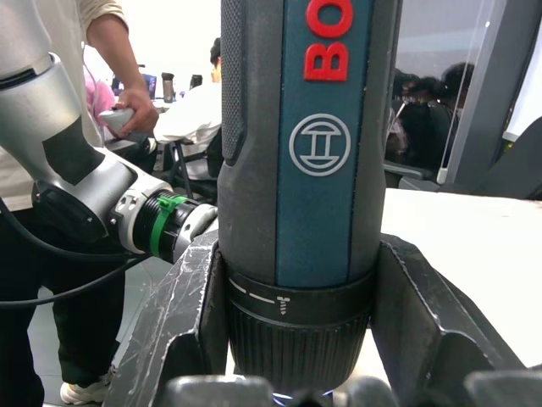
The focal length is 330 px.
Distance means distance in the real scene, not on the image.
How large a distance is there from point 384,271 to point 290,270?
2.4 centimetres

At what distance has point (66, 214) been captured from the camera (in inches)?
10.18

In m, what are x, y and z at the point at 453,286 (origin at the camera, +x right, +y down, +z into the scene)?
(0.037, 0.016, 0.065)

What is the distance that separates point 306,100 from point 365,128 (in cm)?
1.3

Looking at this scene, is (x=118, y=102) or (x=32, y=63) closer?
(x=32, y=63)

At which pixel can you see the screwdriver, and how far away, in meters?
(310,169), 0.063 meters

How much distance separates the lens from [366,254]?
73 millimetres

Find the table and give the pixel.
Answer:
(461, 263)

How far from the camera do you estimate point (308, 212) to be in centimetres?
6.5

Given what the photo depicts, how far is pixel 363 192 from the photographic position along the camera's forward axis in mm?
67

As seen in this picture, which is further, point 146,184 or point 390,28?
point 146,184

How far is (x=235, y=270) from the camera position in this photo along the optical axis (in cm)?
7.3

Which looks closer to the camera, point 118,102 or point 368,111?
point 368,111

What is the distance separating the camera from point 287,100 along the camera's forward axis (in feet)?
0.199

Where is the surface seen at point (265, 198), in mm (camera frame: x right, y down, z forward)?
(-1, -1, 66)

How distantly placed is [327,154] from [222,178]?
0.077 ft

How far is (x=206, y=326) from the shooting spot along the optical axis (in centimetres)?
5.9

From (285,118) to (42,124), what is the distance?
9.48 inches

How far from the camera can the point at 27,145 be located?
0.236m
